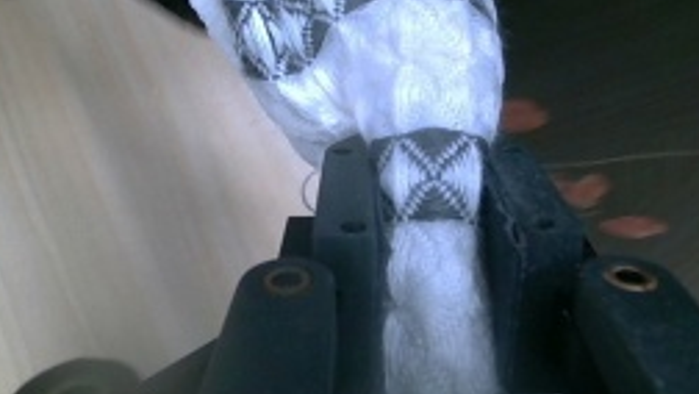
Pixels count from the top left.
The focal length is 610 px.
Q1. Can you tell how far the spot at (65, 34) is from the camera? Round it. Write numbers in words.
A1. twenty-seven centimetres

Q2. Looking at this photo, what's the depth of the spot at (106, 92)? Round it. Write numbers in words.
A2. twenty-seven centimetres

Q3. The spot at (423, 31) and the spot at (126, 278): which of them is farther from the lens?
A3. the spot at (126, 278)

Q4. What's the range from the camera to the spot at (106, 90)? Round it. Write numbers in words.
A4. twenty-seven centimetres

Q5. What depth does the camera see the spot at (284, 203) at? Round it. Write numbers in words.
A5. twenty-seven centimetres

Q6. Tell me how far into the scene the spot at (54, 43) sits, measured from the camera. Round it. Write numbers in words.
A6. twenty-seven centimetres

